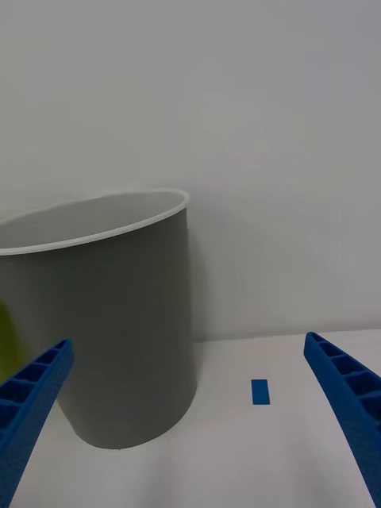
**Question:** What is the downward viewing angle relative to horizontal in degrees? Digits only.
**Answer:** 21

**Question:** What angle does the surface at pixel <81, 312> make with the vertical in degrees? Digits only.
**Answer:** 9

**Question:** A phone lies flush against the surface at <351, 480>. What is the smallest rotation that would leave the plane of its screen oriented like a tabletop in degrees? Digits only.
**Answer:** 0

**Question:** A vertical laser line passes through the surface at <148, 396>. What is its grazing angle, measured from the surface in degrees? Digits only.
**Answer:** 3

